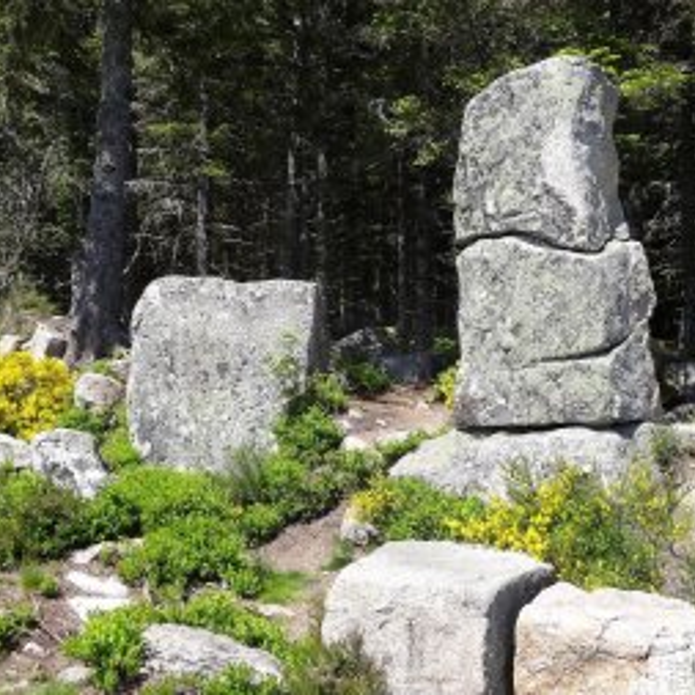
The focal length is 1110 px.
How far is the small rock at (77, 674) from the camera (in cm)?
748.6
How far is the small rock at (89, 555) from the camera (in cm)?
996.9
